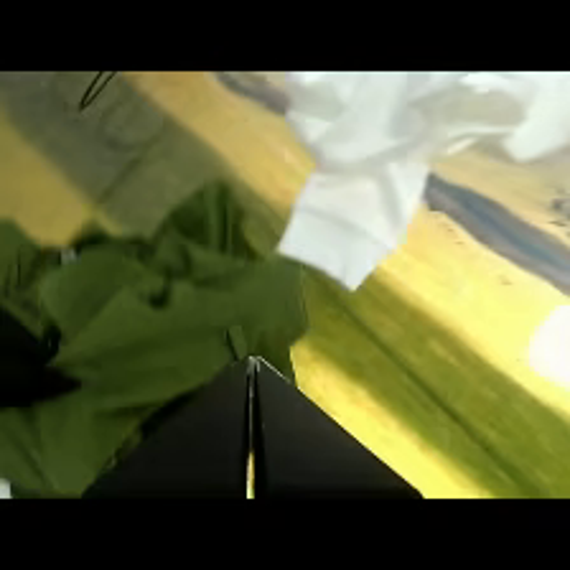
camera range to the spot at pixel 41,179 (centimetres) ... 70
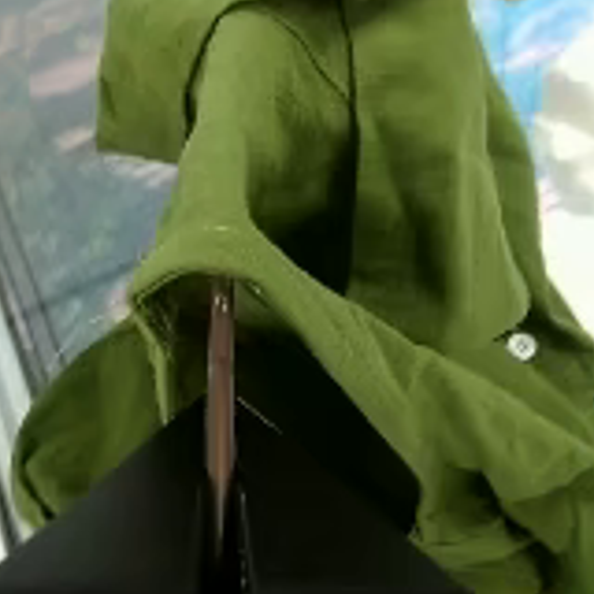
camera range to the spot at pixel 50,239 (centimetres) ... 70
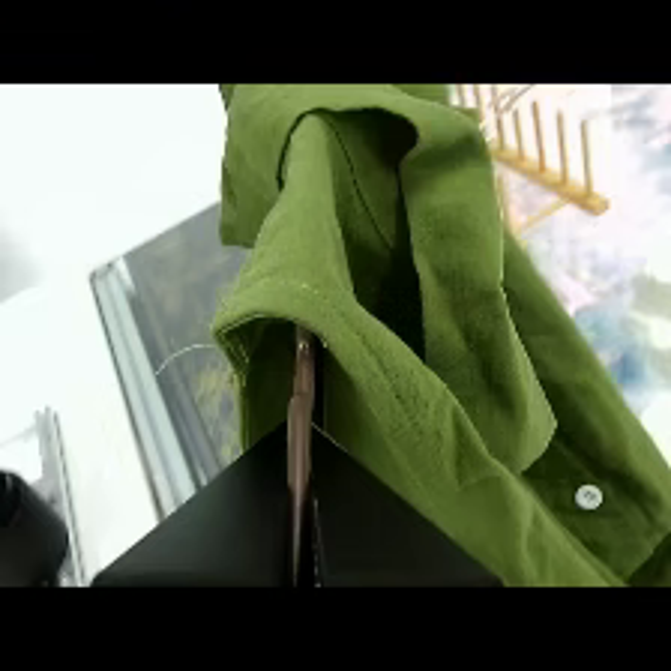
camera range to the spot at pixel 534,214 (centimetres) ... 79
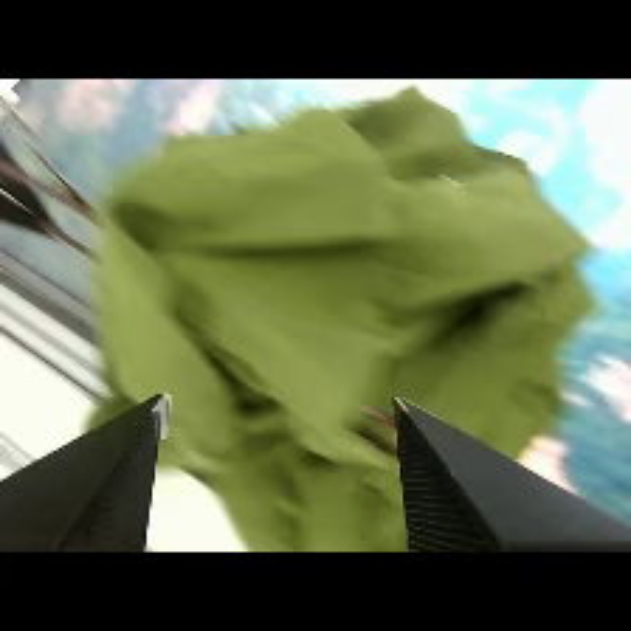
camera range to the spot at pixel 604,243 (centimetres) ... 45
